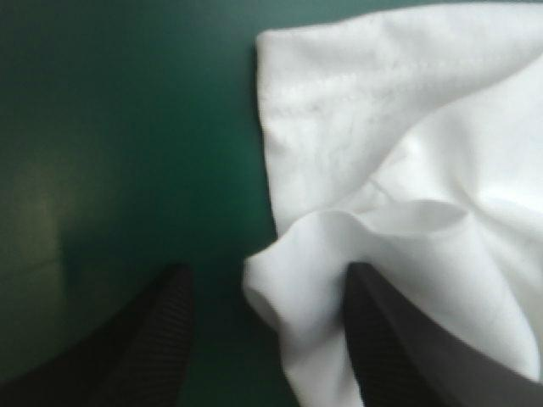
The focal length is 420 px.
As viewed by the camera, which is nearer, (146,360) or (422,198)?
(146,360)

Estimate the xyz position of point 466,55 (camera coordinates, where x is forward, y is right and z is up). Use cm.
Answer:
(11.5, 5.4, 3.5)

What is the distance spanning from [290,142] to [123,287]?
0.06 metres

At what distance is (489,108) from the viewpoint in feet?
0.39

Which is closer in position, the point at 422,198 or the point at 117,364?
the point at 117,364

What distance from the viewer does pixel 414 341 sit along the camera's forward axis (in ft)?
0.26

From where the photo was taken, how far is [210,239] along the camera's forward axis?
123mm

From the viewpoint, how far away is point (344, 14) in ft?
0.37

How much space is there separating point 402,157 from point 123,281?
3.48 inches

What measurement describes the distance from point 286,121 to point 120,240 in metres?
0.06

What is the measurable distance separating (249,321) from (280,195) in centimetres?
4.1

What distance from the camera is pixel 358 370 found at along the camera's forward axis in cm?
10.6

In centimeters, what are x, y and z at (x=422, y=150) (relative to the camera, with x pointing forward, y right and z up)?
(12.2, 4.4, 0.9)

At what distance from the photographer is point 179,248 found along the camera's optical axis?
0.402ft

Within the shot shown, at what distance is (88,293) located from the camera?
122 millimetres

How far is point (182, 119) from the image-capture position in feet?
0.38

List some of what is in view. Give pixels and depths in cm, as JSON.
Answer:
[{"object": "white T-shirt", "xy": [407, 170], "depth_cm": 12.2}, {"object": "stitched sleeve hem", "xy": [356, 89], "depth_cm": 11.6}]
